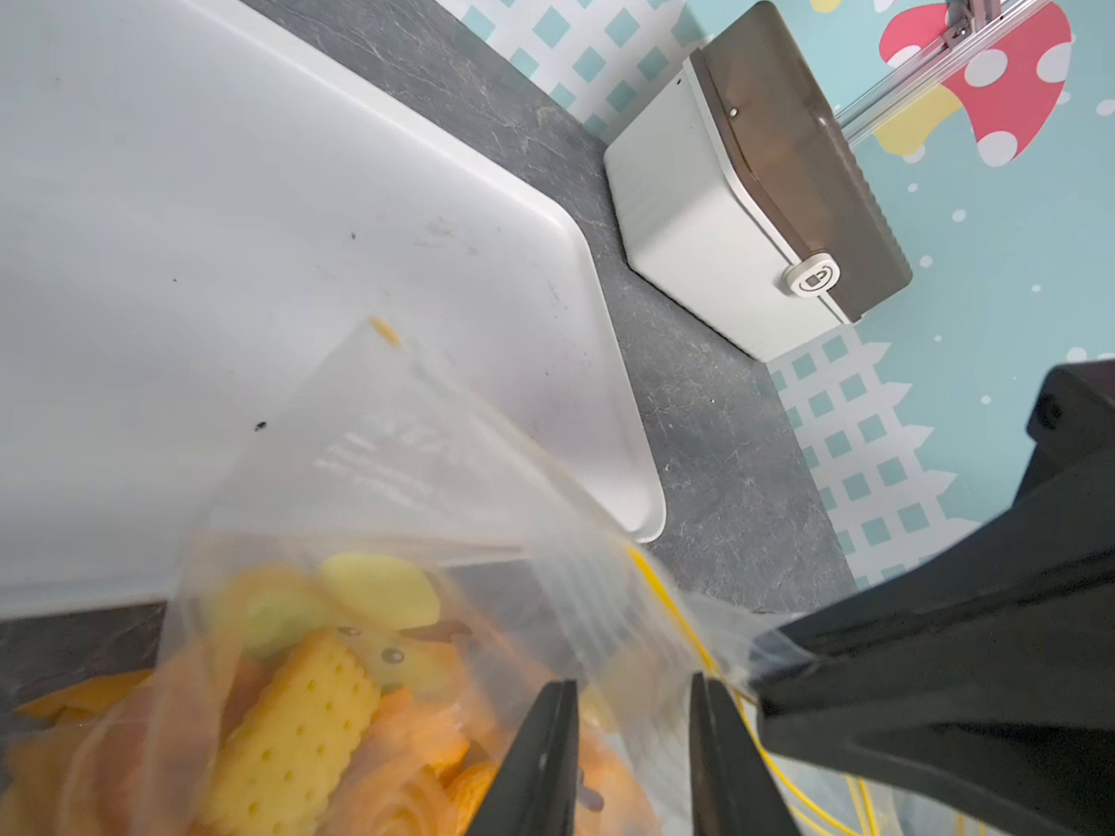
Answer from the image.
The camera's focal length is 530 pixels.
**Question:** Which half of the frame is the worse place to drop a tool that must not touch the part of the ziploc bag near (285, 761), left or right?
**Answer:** left

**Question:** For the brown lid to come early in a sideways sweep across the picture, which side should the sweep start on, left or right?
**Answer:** right

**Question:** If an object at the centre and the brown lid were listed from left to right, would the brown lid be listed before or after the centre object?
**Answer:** after

